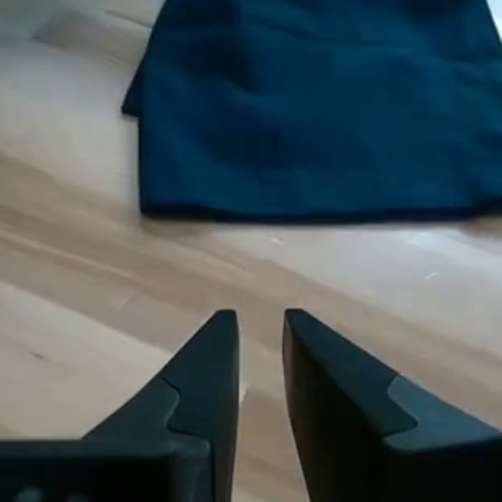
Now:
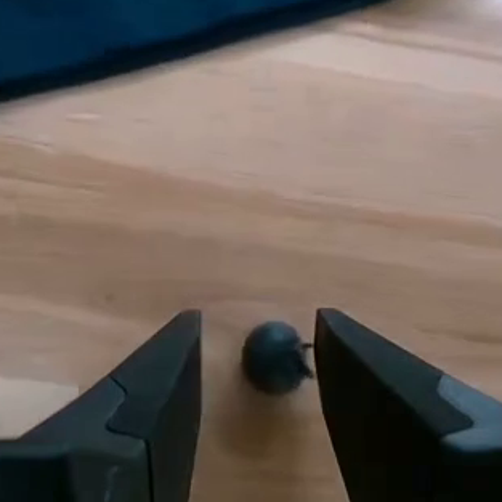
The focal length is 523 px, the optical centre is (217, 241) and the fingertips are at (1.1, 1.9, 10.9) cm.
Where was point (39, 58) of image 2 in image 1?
[259, 205]
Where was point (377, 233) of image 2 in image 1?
[453, 352]
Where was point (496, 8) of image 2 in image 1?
out of view
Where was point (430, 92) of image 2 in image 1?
[495, 278]
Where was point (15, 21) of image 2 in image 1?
[248, 184]
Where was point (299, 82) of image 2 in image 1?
[408, 253]
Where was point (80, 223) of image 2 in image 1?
[264, 296]
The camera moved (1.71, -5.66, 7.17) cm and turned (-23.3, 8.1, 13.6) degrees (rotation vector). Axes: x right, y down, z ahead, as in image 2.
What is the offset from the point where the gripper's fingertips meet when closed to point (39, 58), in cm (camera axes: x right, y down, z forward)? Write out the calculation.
Match in image 1: (259, 205)
Lens distortion: small
Corrected for the turn = (259, 205) rotated by (23.3, -8.1, -13.6) degrees = (147, -27)
Parallax in x = 147 − 39 = 108 px
Pixels from centre = 147 − 217 = -70 px
Depth = (focal length × move right − pixels from centre × move ahead) ÷ parallax = (523 × 1.71 − (-70) × 7.17) ÷ 108 = (894.33 − (-501.9)) ÷ 108 = 1396.23 ÷ 108 = 12.9 cm
Right of the camera = (x − centre x) × depth ÷ focal length = (39 − 217) × 12.9 ÷ 523 = -4.4 cm
Down from the camera = (y − centre y) × depth ÷ focal length = (58 − 241) × 12.9 ÷ 523 = -4.5 cm
From the fingertips = (right, down, depth) − fingertips = (-4.4, -4.5, 12.9) − (1.1, 1.9, 10.9) = (-5.5, -6.4, 2.0) cm
Between the fingers? no
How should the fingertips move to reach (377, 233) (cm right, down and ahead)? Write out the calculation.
Match in image 1: (453, 352)
Lens distortion: small
Corrected for the turn = (453, 352) rotated by (23.3, -8.1, -13.6) degrees = (365, 89)
Parallax in y = 89 − 233 = -144 px
Pixels from centre = 89 − 241 = -152 px
Depth = (focal length × move down − pixels from centre × move ahead) ÷ parallax = (523 × (-5.66) − (-152) × 7.17) ÷ (-144) = (-2960.18 − (-1089.84)) ÷ (-144) = -1870.34 ÷ (-144) = 13.0 cm
Right of the camera = (x − centre x) × depth ÷ focal length = (377 − 217) × 13.0 ÷ 523 = 4.0 cm
Down from the camera = (y − centre y) × depth ÷ focal length = (233 − 241) × 13.0 ÷ 523 = -0.2 cm
From the fingertips = (right, down, depth) − fingertips = (4.0, -0.2, 13.0) − (1.1, 1.9, 10.9) = (2.9, -2.1, 2.1) cm
Between the fingers? no
